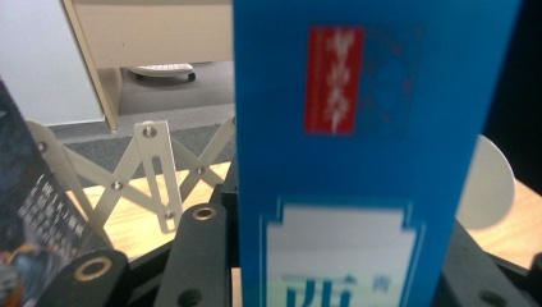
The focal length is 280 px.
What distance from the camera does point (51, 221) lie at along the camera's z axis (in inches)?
6.58

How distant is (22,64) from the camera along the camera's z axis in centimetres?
111.3

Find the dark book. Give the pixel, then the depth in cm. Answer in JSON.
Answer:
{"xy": [24, 216], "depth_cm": 14.6}

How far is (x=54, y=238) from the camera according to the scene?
16.7 centimetres

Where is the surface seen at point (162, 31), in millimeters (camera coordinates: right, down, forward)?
(-483, -542, 1223)

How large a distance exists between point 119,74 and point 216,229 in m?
2.036

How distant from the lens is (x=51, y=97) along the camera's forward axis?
48.45 inches

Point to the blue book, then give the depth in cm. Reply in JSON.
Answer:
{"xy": [357, 154], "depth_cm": 5.0}

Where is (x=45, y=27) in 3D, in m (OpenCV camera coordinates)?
(-0.874, -0.486, 1.061)

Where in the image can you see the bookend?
[154,173]

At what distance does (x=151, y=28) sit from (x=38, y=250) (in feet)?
4.164

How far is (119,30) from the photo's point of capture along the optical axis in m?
1.165

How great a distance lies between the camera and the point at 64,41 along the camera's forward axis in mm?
1109

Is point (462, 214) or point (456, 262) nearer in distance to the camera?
point (456, 262)

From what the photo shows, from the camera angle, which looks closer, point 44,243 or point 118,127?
point 44,243

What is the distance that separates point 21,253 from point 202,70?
6.722 ft

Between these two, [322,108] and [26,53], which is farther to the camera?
[26,53]

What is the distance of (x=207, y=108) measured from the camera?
1.672 metres

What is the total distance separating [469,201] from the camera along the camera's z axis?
8.20 inches

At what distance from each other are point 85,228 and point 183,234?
178 millimetres
